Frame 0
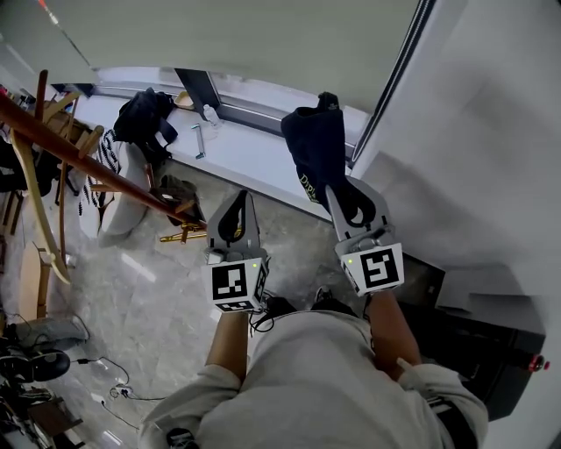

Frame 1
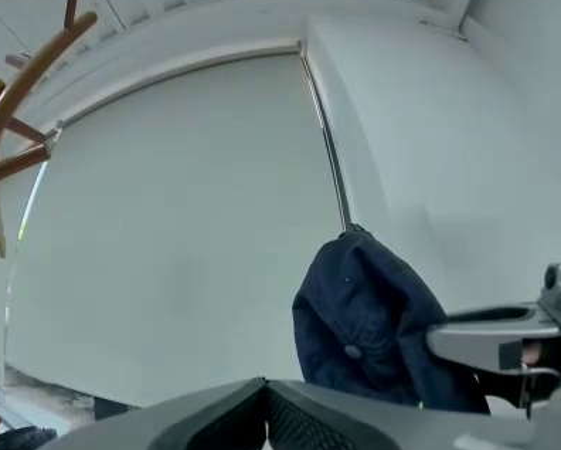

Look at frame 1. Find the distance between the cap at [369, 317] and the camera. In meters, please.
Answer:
Approx. 0.144 m
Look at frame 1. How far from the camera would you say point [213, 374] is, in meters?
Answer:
Approx. 0.497 m
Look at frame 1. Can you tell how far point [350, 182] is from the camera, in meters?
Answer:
Approx. 0.684 m
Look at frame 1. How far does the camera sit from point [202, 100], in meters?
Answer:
Approx. 1.007 m
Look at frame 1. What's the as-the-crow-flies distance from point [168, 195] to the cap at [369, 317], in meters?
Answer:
Approx. 0.826 m
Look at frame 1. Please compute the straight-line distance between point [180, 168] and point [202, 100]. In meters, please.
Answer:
Approx. 0.440 m
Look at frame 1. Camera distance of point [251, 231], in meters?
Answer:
Approx. 0.680 m
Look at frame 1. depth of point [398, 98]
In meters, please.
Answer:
Approx. 0.601 m
